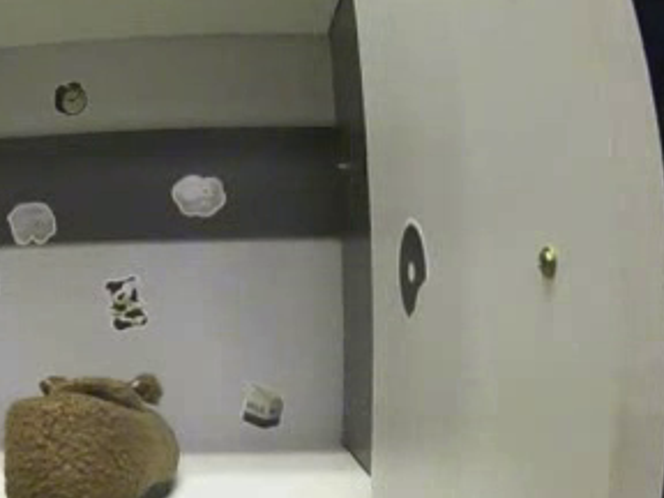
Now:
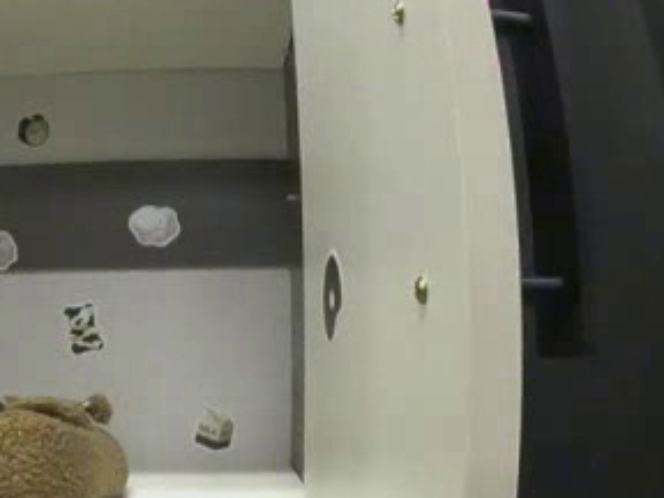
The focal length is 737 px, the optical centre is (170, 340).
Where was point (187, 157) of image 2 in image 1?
[232, 125]
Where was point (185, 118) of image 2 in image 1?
[229, 84]
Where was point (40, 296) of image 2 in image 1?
[80, 270]
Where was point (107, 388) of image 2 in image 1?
[154, 367]
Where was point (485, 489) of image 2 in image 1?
[628, 473]
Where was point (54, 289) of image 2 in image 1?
[95, 263]
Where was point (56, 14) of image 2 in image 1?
out of view
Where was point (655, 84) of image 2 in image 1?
out of view
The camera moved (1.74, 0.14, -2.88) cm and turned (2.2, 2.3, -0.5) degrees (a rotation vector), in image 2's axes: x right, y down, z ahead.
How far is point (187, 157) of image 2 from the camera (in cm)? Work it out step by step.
Same point in image 1: (232, 125)
Lens distortion: too large to triangulate
Depth by eye ~ 76.8 cm
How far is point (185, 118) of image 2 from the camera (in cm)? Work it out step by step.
Same point in image 1: (229, 84)
Lens distortion: too large to triangulate
Depth by eye ~ 76.7 cm
